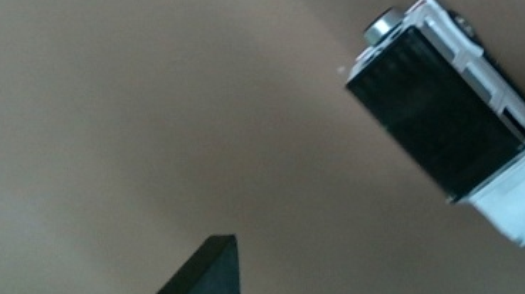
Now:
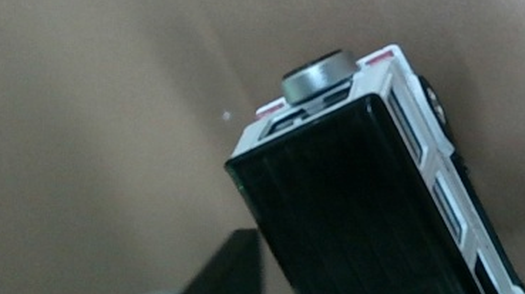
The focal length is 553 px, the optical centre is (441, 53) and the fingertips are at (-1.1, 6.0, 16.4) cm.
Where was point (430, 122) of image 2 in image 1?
[459, 36]
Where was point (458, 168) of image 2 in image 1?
[489, 59]
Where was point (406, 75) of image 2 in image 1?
[437, 12]
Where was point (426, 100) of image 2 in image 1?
[454, 24]
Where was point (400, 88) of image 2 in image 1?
[433, 20]
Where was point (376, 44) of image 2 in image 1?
out of view
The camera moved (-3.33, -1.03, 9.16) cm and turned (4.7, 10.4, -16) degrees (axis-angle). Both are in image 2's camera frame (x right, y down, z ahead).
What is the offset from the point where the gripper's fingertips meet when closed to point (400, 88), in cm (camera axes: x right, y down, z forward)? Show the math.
Same point in image 1: (433, 20)
Lens distortion: small
Corrected for the turn = (433, 20) rotated by (-4.7, -10.4, 16) degrees = (336, 50)
Disparity in x = 336 - 400 = -64 px
Pixels from centre = 336 - 441 = -105 px
Depth = (focal length × move right - pixels from centre × move ahead) / disparity = (553 × (-3.33) - (-105) × 9.16) / (-64) = (-1841.49 - (-961.8)) / (-64) = -879.69 / (-64) = 13.7 cm
Right of the camera = (x - centre x) × depth / focal length = (400 - 441) × 13.7 / 553 = -1.0 cm
Down from the camera = (y - centre y) × depth / focal length = (88 - 53) × 13.7 / 553 = 0.9 cm
From the fingertips = (right, down, depth) - fingertips = (-1.0, 0.9, 13.7) - (-1.1, 6.0, 16.4) = (0.1, -5.1, -2.7) cm
Would the fingertips close on that exact spot? no
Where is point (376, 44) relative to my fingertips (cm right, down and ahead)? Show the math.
Same point in image 1: out of view, so can't triangulate
Estimated depth ≈ 18.1 cm
Right of the camera = (x - centre x) × depth / focal length = (376 - 441) × 18.1 / 553 = -2.1 cm
Down from the camera = (y - centre y) × depth / focal length = (44 - 53) × 18.1 / 553 = -0.3 cm
From the fingertips = (right, down, depth) - fingertips = (-2.1, -0.3, 18.1) - (-1.1, 6.0, 16.4) = (-1.0, -6.3, 1.7) cm
Would the fingertips close on that exact spot? no
